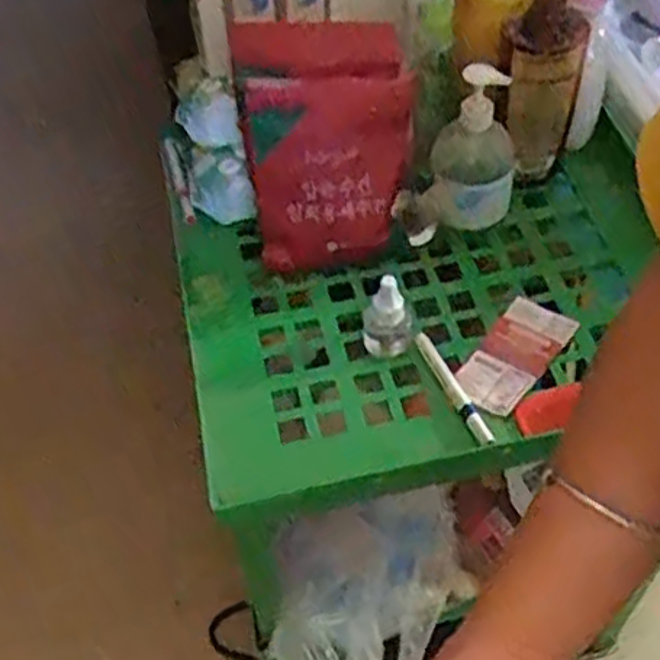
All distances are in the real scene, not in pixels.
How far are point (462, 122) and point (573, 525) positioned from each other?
52.7cm

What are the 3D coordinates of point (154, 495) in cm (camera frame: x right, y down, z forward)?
(-24.4, 23.0, 124.2)

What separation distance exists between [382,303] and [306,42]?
26.8 centimetres

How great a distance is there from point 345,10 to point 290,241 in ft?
0.784

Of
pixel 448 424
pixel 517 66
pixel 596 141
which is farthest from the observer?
pixel 596 141

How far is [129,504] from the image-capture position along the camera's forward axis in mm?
1225

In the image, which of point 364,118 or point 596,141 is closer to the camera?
point 364,118

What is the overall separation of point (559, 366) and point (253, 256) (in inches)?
12.17

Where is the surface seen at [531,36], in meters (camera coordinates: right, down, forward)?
(0.185, -0.268, 0.820)

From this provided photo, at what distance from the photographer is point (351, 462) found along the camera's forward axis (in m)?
0.737

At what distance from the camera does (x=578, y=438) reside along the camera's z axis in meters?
0.434

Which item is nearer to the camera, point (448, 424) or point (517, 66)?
point (448, 424)

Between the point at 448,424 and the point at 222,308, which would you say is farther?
the point at 222,308

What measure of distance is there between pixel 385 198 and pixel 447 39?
159 millimetres

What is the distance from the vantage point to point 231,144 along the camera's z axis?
0.928 meters

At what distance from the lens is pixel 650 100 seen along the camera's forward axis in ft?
2.938

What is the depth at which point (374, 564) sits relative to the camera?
89.0 cm

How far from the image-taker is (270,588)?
2.971 feet

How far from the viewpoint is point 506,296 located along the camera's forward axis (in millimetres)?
849

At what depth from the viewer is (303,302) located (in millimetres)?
857

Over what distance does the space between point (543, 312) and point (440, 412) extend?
150 mm

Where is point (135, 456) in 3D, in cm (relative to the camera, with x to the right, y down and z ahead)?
(-26.7, 17.4, 123.1)

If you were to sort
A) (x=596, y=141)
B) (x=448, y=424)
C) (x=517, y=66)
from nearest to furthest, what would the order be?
(x=448, y=424) < (x=517, y=66) < (x=596, y=141)
